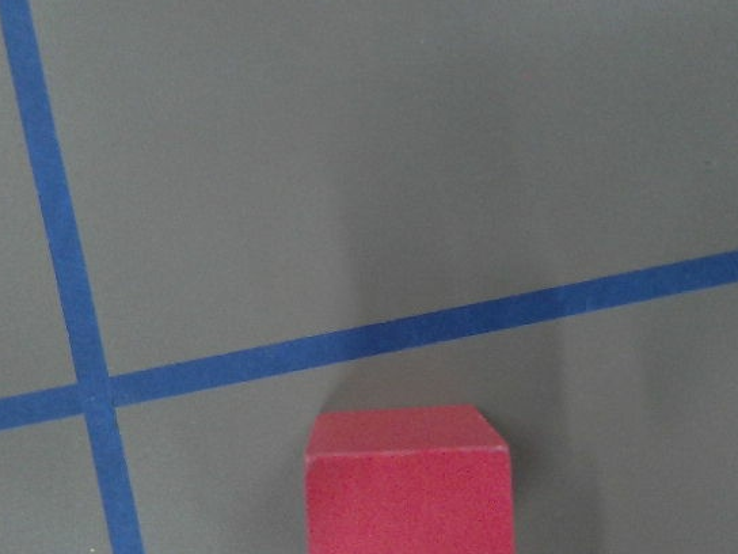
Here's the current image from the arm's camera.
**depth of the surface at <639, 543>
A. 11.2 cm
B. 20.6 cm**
B. 20.6 cm

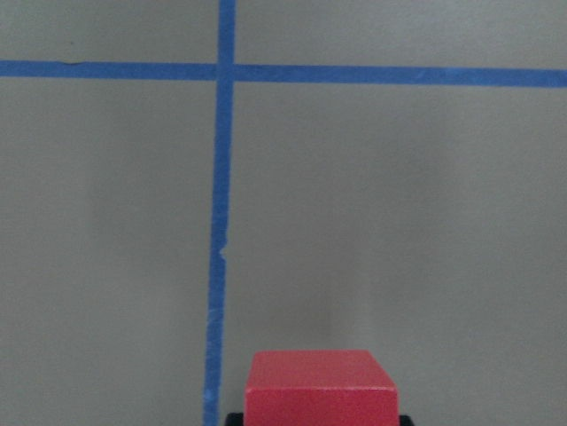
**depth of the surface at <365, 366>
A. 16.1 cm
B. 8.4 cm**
A. 16.1 cm

